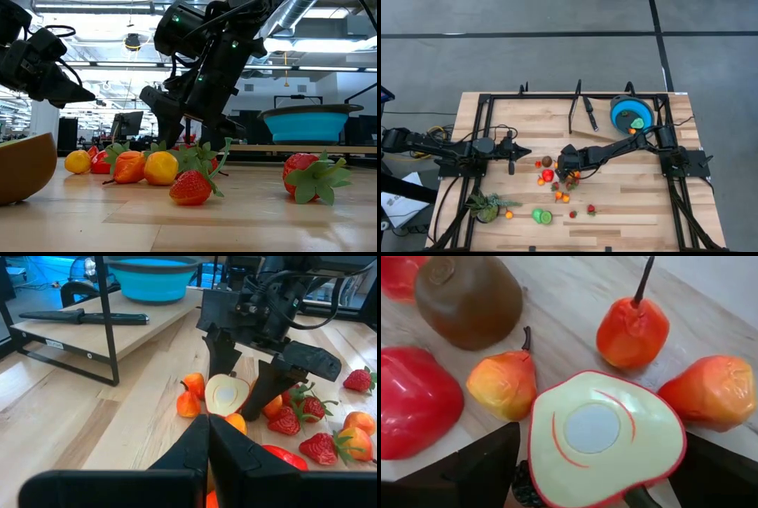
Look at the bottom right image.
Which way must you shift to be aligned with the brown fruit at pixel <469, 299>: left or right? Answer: left
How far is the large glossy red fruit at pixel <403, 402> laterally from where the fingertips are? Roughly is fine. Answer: 88 mm to the left
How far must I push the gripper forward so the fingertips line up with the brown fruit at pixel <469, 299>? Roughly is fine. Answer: 21 mm
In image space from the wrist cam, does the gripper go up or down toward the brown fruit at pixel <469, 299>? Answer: up
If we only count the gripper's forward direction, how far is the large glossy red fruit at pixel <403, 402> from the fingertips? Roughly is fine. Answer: 9 mm
